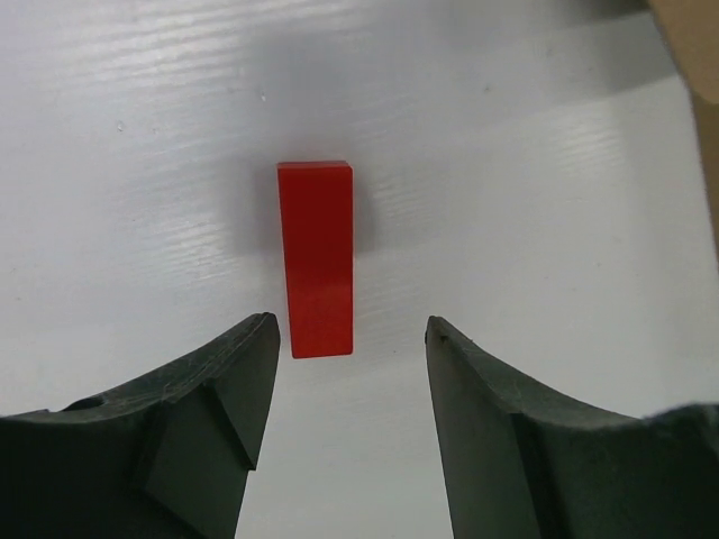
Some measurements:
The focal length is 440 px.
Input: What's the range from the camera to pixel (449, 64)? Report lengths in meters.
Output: Approximately 0.171 m.
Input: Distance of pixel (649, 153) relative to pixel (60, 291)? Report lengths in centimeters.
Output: About 27.0 cm, straight-line.
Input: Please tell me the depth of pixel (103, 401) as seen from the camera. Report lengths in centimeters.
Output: The depth is 7.4 cm.
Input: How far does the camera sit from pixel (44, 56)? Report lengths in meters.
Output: 0.148 m from the camera.
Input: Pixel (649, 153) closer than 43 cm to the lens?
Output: Yes.
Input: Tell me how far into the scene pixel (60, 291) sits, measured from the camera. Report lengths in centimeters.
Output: 18.5 cm, roughly.
